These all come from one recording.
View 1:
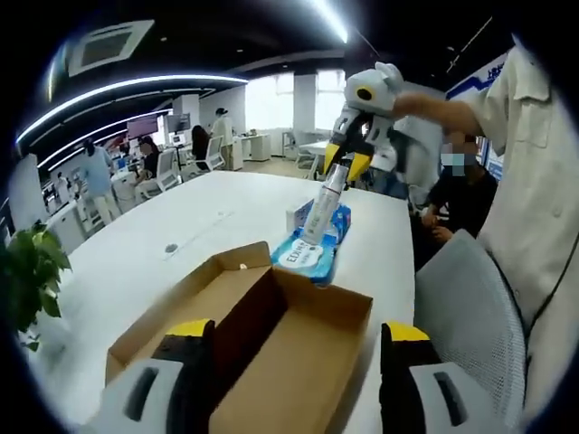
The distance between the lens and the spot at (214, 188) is 3 ft.
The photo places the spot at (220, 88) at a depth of 14 ft.
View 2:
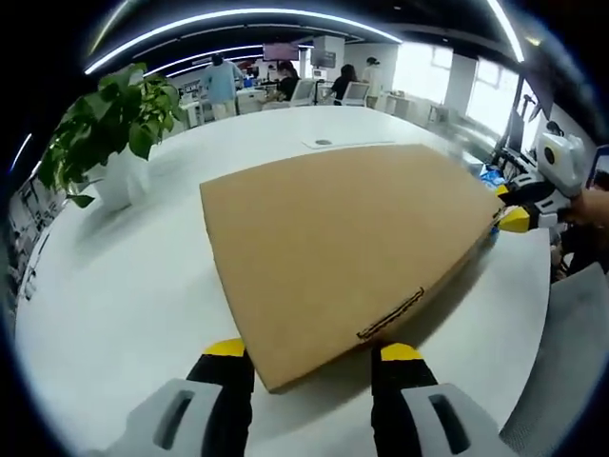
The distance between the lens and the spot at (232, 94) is 6 ft.
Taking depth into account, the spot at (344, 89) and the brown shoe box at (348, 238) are 10 ft apart.
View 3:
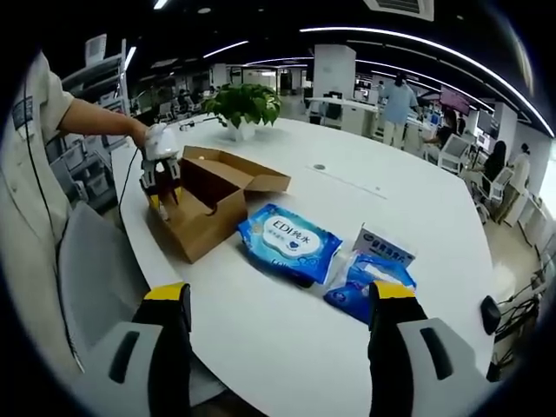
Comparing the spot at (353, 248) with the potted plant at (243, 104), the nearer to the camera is the spot at (353, 248).
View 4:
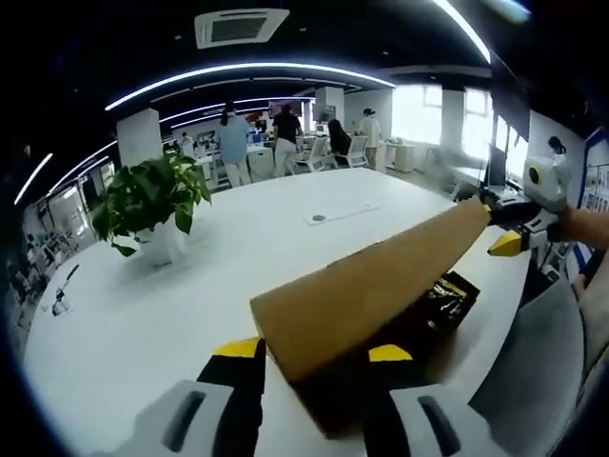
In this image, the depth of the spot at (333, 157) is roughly 10 ft.
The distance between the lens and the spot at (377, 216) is 2 ft.
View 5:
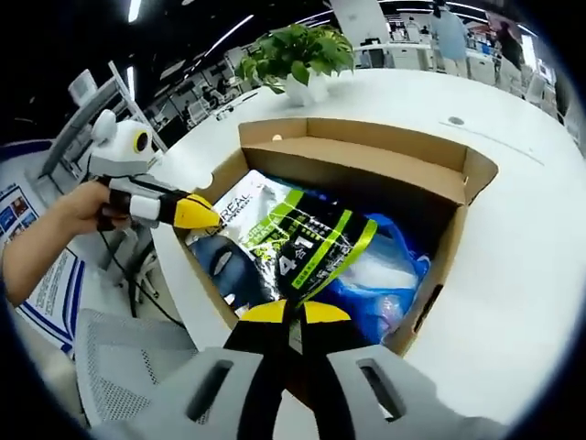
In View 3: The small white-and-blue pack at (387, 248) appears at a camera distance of 1 ft.
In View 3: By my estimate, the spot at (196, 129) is 4 ft from the camera.
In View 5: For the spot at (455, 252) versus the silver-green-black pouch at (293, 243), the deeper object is the silver-green-black pouch at (293, 243).
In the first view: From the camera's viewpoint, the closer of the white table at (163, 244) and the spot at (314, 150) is the white table at (163, 244).
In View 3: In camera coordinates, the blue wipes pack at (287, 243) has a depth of 1 ft.
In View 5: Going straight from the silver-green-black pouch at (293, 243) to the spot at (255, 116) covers 2 ft.
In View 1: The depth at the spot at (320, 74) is 11 ft.
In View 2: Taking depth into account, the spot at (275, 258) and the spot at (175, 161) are 2 ft apart.
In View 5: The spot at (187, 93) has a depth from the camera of 15 ft.
